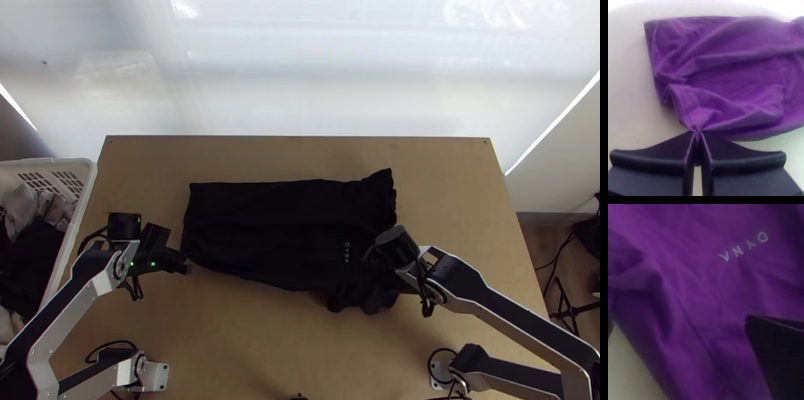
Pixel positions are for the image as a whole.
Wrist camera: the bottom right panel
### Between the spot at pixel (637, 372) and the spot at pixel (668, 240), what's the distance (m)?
Looks like 0.125m.

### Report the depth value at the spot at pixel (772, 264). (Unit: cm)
20.0cm from the camera.

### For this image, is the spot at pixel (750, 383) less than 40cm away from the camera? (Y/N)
Y

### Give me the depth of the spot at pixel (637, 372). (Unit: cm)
18.5cm, roughly.

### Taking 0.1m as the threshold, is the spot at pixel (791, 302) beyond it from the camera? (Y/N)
Y

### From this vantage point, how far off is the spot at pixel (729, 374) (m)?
Roughly 0.155m from the viewpoint.

